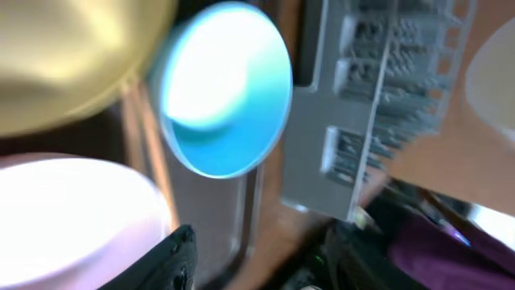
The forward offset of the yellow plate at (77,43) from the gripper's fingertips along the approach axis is 8.4 centimeters.
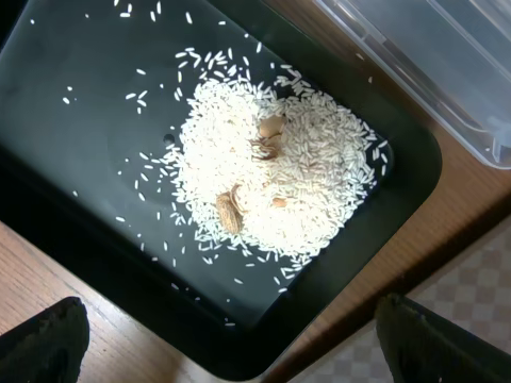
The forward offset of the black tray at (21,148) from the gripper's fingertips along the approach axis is 15.7 centimeters.
